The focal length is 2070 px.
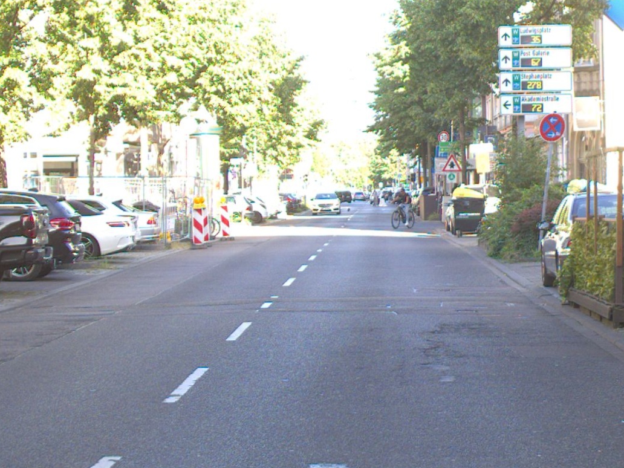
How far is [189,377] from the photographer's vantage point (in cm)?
1670

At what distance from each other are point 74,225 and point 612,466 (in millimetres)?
26857

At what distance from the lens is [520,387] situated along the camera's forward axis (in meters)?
16.0

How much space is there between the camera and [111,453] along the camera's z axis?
1185 cm

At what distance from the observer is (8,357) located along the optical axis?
19969 millimetres

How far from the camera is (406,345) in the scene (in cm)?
2019

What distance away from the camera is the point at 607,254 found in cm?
2429

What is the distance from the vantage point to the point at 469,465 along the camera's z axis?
11299mm

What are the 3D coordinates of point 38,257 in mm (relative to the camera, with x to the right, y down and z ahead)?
(-4271, 368, 32530)

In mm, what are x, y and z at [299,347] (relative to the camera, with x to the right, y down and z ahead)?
(-122, 1076, 19738)

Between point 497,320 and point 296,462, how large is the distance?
42.9 feet

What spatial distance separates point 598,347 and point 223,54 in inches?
1910

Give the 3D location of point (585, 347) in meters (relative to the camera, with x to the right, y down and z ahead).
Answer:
(2.65, 1.10, 20.08)

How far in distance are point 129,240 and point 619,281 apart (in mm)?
24174

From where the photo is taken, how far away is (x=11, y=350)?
20822 millimetres

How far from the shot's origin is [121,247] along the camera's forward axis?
45.7 metres
